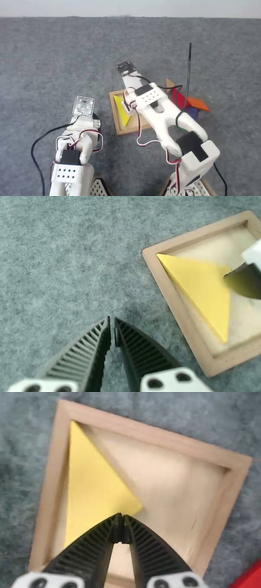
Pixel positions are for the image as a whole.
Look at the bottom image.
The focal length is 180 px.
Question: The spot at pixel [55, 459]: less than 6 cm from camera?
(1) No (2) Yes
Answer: 1

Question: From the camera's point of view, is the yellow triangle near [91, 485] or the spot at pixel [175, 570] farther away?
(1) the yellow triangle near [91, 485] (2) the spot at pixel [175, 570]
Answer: 1

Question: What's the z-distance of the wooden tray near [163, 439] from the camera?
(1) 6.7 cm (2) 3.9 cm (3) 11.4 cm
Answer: 3

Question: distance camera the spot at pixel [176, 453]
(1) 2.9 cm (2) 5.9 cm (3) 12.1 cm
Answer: 3

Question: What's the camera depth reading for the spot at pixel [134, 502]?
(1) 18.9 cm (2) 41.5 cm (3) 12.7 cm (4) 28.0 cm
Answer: 3

